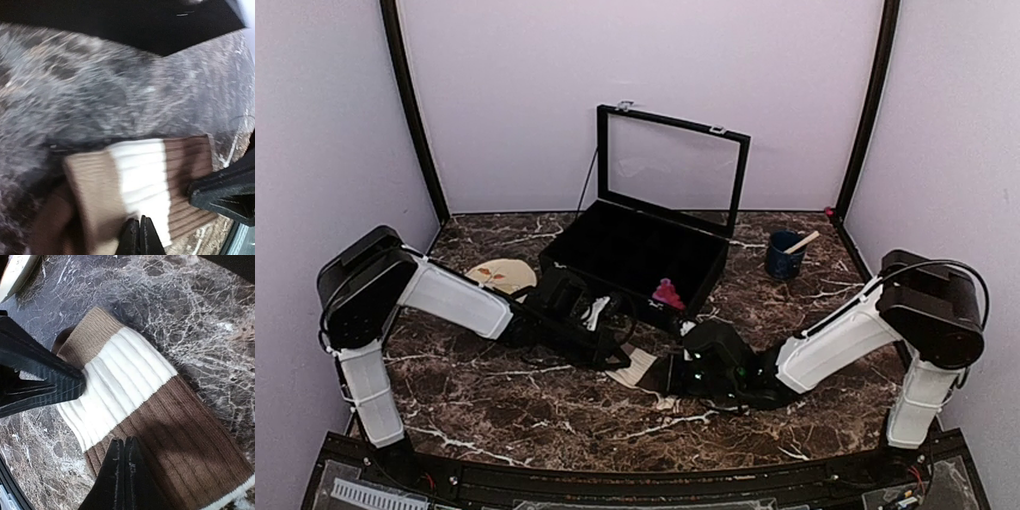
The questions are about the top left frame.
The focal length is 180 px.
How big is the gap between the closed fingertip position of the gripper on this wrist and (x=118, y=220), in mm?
13

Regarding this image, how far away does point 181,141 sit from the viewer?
0.433 feet

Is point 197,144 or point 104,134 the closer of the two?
point 104,134

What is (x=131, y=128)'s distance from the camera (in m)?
0.119

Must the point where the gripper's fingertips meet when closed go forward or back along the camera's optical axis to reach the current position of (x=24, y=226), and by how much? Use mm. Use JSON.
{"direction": "back", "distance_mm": 19}

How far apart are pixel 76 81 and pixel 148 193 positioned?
77 mm

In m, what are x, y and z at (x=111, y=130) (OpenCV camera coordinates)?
(-0.010, 0.002, 0.109)

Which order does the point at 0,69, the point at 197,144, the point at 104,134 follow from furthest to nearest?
the point at 197,144
the point at 104,134
the point at 0,69

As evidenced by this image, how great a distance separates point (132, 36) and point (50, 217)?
0.369 ft

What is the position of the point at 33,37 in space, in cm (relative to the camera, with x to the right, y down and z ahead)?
(-5.0, -4.8, 8.1)

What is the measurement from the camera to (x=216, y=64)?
0.223m

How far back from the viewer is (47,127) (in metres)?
0.085

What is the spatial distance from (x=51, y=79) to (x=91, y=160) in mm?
46

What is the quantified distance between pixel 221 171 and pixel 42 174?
114 millimetres

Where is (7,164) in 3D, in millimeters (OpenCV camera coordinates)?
(-56, 17, 71)

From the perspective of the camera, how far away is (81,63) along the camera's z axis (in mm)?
99

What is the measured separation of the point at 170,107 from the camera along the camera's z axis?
0.477ft

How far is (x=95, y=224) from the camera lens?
0.075m

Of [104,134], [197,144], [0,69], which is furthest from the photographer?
[197,144]

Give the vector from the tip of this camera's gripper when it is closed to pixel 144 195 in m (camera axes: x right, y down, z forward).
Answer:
(0.003, -0.012, 0.013)

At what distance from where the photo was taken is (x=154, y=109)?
13.3 cm

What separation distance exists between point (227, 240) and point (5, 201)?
1.015ft

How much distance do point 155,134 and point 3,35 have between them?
0.117 meters

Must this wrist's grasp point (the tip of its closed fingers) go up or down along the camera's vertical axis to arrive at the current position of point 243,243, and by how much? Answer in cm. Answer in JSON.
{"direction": "down", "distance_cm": 20.5}

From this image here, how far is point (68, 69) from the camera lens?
9.4 cm

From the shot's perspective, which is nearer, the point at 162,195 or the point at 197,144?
the point at 162,195

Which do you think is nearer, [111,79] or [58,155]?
[58,155]
